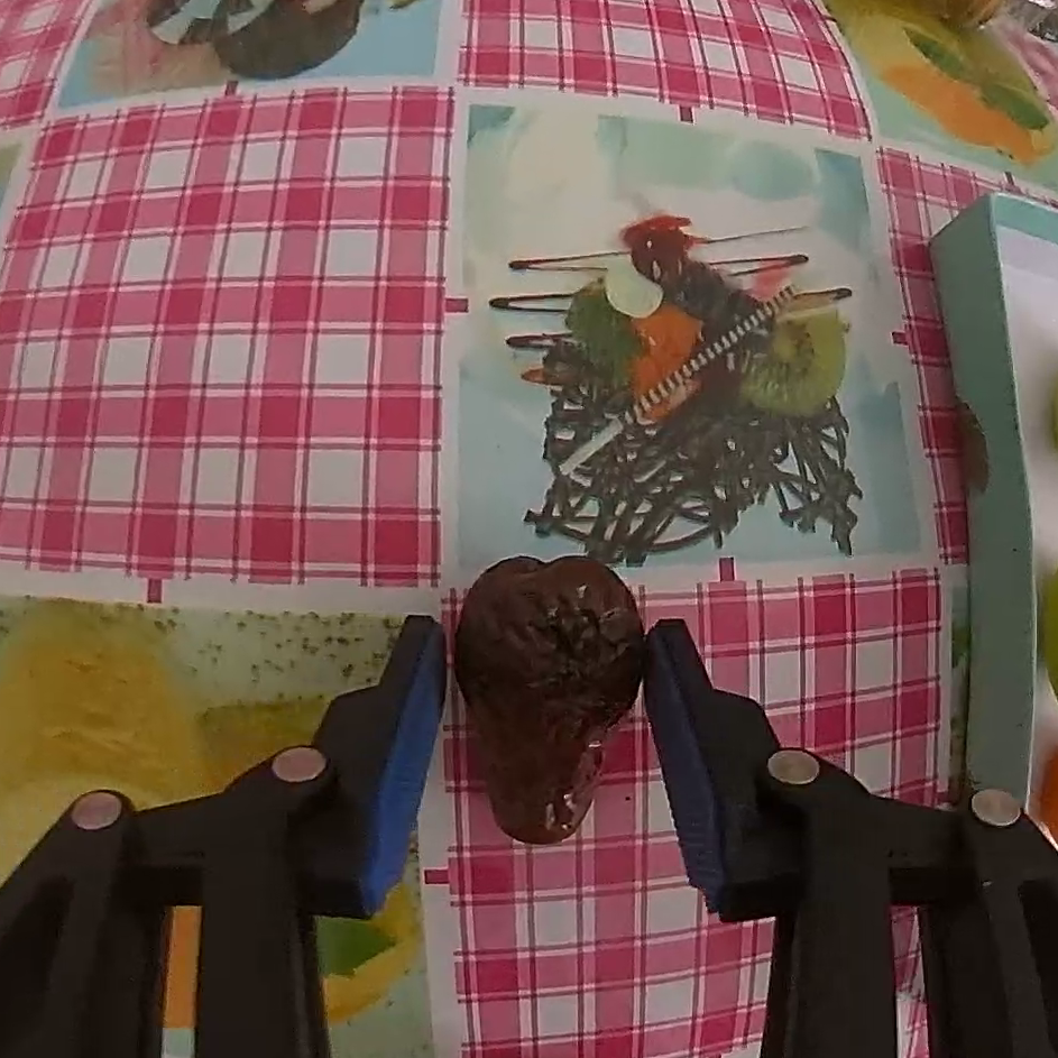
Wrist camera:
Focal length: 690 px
Query: Would you mind estimating how wide the dark brown wrinkled avocado at <548, 658> is? Use a full sentence.
Result: A grasp on the dark brown wrinkled avocado at <548, 658> requires a jaw opening of about 2.9 cm.
Query: Find the depth of the dark brown wrinkled avocado at <548, 658>. Use a full sentence.
Result: The range from the camera to the dark brown wrinkled avocado at <548, 658> is 10.6 cm.
Query: From the camera, how far is the tray at <1033, 283>? Answer in a sentence.
Result: The camera's distance to the tray at <1033, 283> comes out to 17.0 cm.
